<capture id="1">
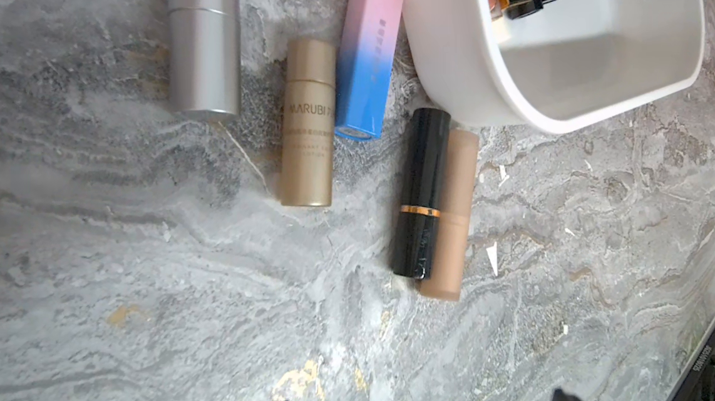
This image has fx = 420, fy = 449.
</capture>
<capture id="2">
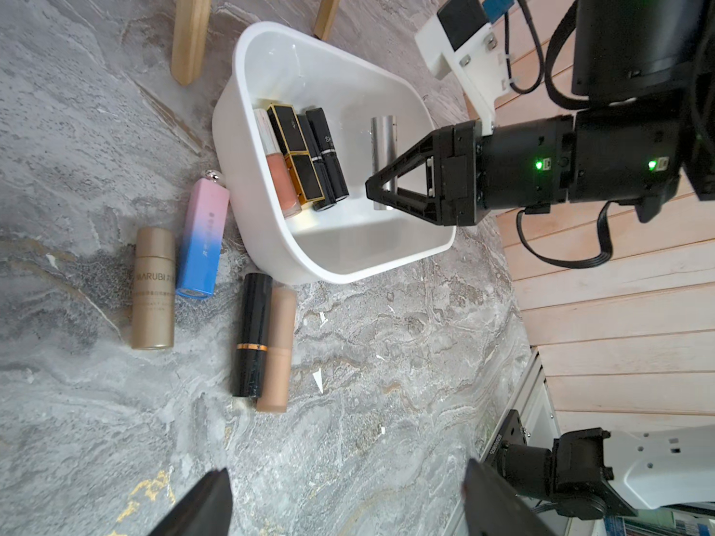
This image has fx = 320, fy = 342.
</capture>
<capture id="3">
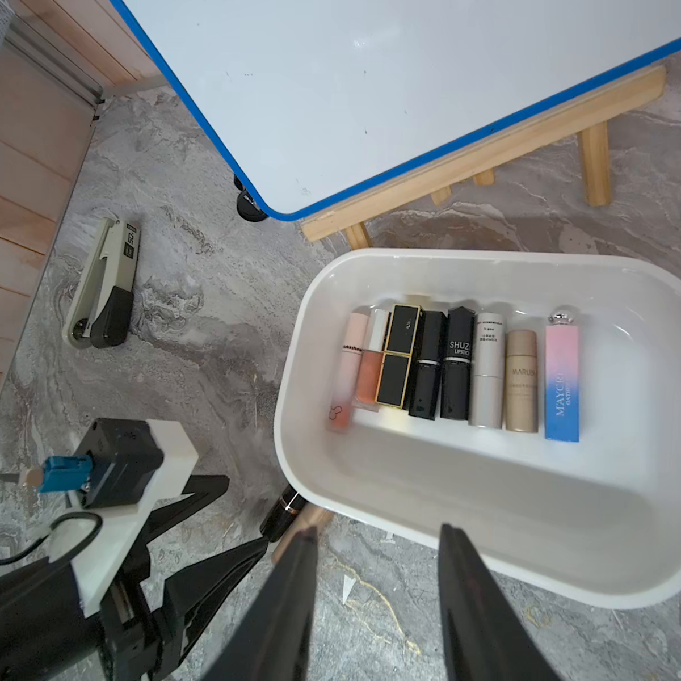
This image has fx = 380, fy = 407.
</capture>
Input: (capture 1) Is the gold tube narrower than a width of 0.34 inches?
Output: No.
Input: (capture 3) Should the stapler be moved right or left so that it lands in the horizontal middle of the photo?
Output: Right.
